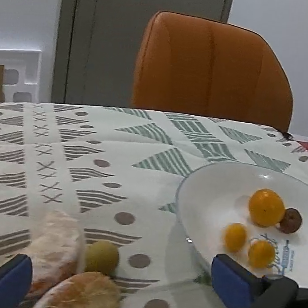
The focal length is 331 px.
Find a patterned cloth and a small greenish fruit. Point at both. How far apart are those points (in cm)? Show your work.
Patterned cloth: pixel (20, 169), depth: about 34.0 cm
Small greenish fruit: pixel (102, 256), depth: about 23.8 cm
Difference across the image: about 11.6 cm
Depth difference = 34.0 - 23.8 = 10.2 cm
Total distance = sqrt(difference across the image^2 + depth difference^2) = sqrt(11.6^2 + 10.2^2) = 15.4 cm
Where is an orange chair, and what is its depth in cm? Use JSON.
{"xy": [211, 67], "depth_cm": 79.5}
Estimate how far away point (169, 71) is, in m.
0.71
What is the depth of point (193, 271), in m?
0.26
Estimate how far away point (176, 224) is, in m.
0.30
